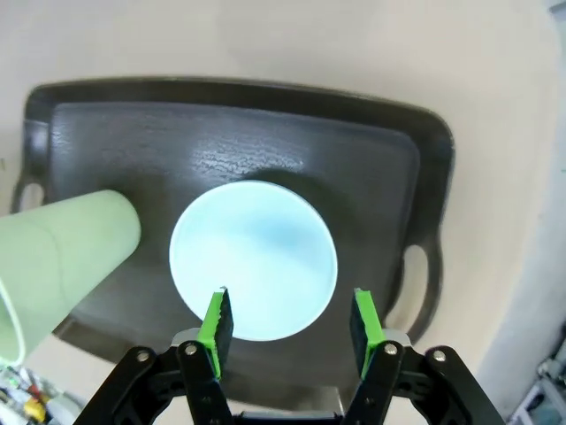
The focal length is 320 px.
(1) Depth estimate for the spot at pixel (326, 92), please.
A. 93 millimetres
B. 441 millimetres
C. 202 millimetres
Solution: C. 202 millimetres
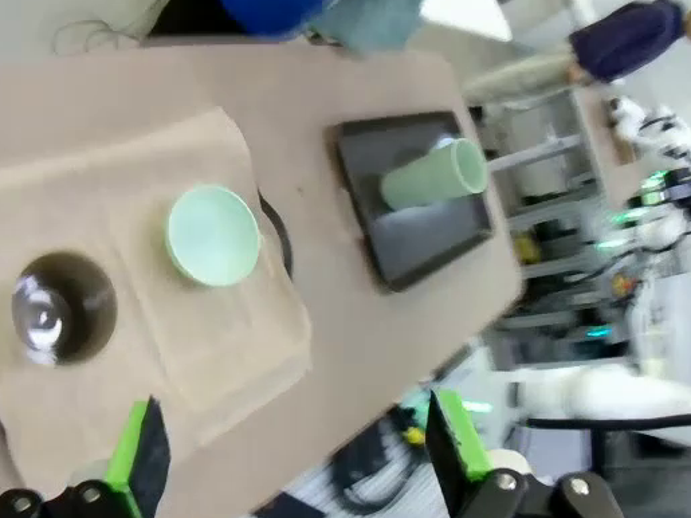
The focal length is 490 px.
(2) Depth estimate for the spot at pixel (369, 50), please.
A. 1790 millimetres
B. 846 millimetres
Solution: B. 846 millimetres
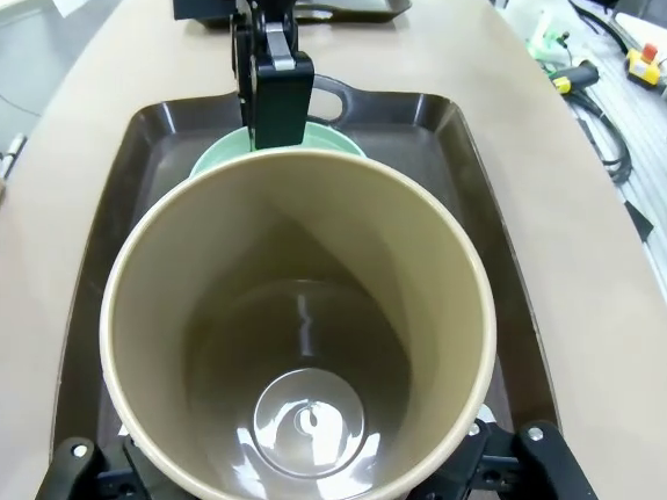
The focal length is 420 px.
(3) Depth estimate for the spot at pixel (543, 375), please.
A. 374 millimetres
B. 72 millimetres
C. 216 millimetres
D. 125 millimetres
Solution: C. 216 millimetres
